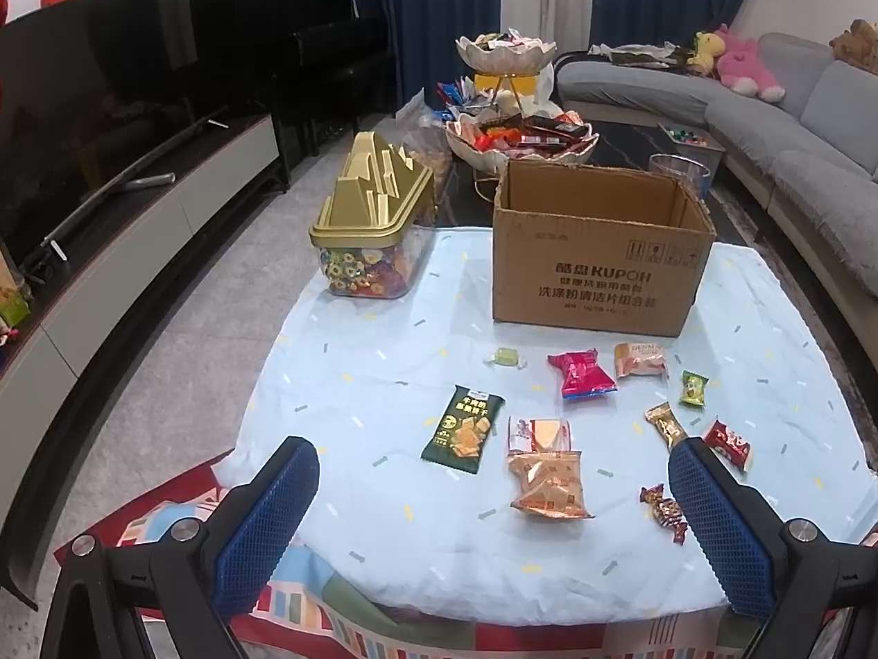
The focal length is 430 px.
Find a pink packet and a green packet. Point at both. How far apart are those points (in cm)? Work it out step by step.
Pink packet: at (580, 373), depth ≈ 41.8 cm
Green packet: at (464, 429), depth ≈ 39.2 cm
Gap across the image ≈ 12.4 cm
Depth gap = 41.8 − 39.2 = 2.6 cm
Straight-line distance = √(gap across the image² + depth gap²) = √(12.4² + 2.6²) = 12.7 cm
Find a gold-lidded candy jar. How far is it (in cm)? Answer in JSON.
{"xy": [377, 223], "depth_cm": 48.6}
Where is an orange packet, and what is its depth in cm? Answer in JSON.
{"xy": [548, 483], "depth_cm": 31.8}
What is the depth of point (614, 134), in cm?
108.7
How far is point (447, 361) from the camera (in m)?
0.469
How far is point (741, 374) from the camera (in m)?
0.447
